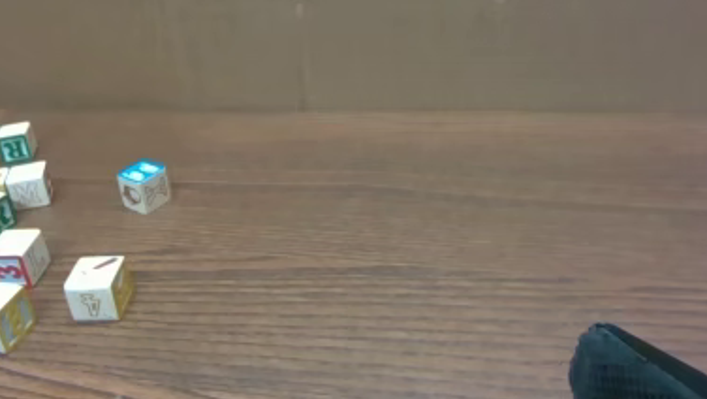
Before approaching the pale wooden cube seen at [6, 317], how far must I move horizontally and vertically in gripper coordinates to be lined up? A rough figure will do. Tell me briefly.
Shift 17 centimeters to the left and 18 centimeters down.
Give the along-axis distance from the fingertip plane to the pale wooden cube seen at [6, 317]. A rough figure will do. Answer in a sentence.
To be level with the pale wooden cube seen at [6, 317], the gripper must still advance 21 centimeters.
